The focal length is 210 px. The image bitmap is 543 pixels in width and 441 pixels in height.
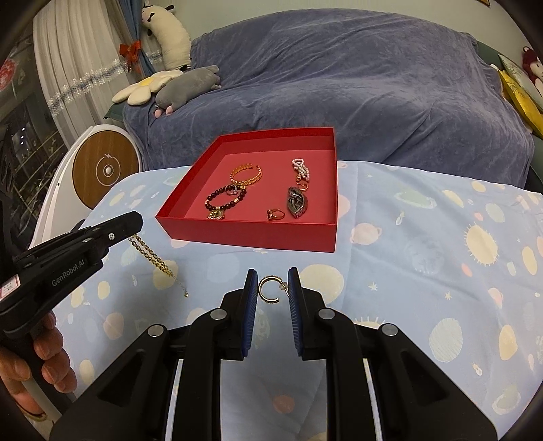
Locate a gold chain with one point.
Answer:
[153,260]

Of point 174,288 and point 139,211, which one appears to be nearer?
point 174,288

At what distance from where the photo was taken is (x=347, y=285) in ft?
0.660

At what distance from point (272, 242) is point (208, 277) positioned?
3.48 inches

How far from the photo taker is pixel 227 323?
0.247 feet

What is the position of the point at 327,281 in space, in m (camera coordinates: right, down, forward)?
(0.059, 0.065, 0.209)

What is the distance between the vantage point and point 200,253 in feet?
0.878

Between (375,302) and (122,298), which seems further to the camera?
(122,298)

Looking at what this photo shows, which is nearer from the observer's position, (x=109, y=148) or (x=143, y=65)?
(x=109, y=148)

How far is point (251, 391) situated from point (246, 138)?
1.379ft

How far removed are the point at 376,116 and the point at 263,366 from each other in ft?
2.557

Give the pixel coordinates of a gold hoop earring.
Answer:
(270,290)

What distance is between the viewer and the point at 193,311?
21.0cm

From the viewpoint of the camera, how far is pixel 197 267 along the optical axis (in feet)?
0.829

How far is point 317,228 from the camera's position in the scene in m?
0.207

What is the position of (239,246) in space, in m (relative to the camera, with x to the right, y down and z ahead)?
(-0.041, 0.034, 0.264)

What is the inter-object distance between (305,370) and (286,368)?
18 mm

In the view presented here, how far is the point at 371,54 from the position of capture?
2.385ft

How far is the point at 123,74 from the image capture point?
98.0cm
